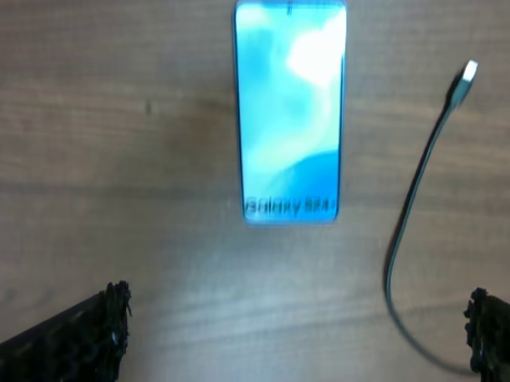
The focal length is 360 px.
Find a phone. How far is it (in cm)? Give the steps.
Pixel: (290, 28)
Endpoints: (238, 109), (342, 109)
Size in the image = 342 - 238 = 104 px
Real size ≈ 7.4 cm
Depth = focal length × real size / size in the image = 360 × 7.4 / 104 = 25.6 cm
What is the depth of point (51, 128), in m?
0.25
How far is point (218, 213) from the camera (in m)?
0.28
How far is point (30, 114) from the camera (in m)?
0.25
